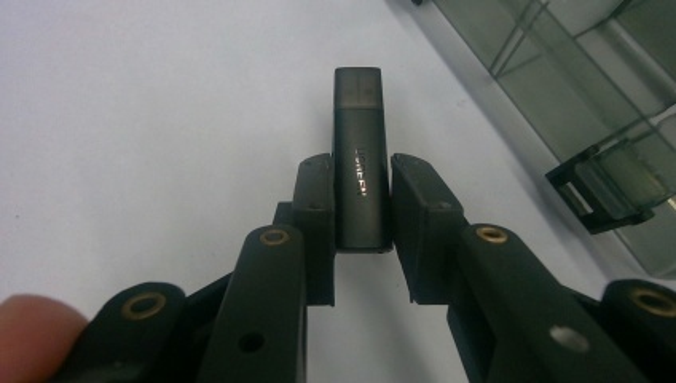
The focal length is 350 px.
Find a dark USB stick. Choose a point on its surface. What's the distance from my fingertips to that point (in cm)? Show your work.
Where the fingertips would meet: pixel (364, 211), depth ≈ 11.2 cm
Dark USB stick: pixel (359, 147), depth ≈ 9.9 cm
Forward = object depth − fingertip depth = 9.9 − 11.2 = -1.3 cm
Right of the fingertips ≈ -0.3 cm
Down from the fingertips ≈ -1.9 cm
Distance = √(forward² + right² + down²) = √((-1.3)² + (-0.3)² + (-1.9)²) = 2.3 cm
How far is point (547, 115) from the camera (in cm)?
12.6
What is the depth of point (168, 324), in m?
0.055
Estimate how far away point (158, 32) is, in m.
0.159
